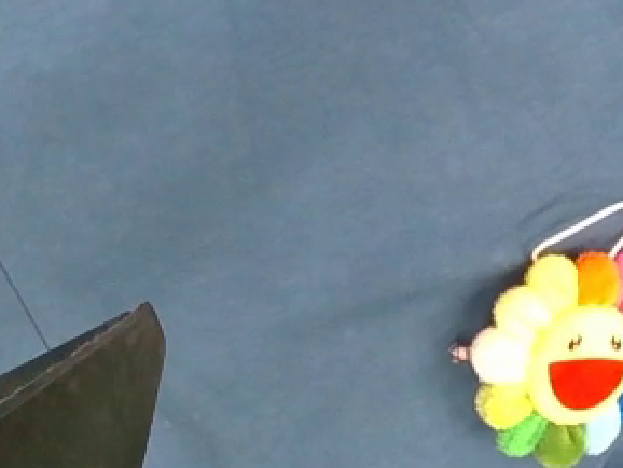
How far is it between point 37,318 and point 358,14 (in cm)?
12.4

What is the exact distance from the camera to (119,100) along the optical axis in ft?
0.768

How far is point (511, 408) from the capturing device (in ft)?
0.826

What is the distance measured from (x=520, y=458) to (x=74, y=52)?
0.189m

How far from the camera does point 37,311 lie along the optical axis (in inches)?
9.87

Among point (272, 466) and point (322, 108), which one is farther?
point (272, 466)

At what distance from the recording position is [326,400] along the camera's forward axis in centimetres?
26.8

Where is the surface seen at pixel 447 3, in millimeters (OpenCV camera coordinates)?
(38, -64, 233)

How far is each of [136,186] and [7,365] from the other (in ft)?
0.211

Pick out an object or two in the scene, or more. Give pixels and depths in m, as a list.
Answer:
- brooch (568, 361): 0.248 m

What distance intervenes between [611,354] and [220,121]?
135 millimetres

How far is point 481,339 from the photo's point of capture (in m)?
0.250

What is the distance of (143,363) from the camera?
0.148 m

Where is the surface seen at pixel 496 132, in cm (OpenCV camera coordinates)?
(5.5, -3.0, 24.6)

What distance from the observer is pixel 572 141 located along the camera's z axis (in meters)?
0.248

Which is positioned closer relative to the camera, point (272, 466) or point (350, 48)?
point (350, 48)

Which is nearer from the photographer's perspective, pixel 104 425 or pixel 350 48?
pixel 104 425

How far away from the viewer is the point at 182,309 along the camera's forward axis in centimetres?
25.4
